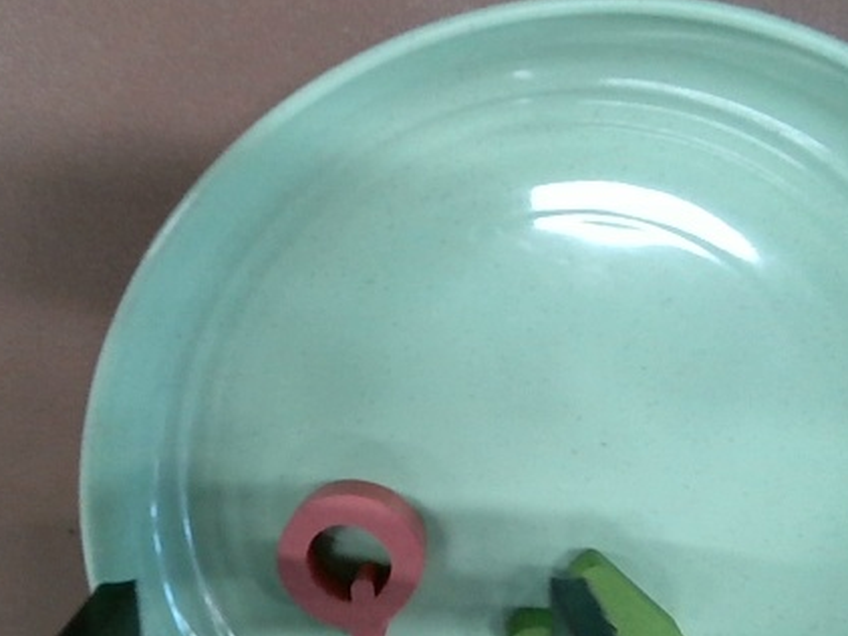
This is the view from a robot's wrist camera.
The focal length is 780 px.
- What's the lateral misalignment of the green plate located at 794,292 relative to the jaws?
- 4 in to the right or so.
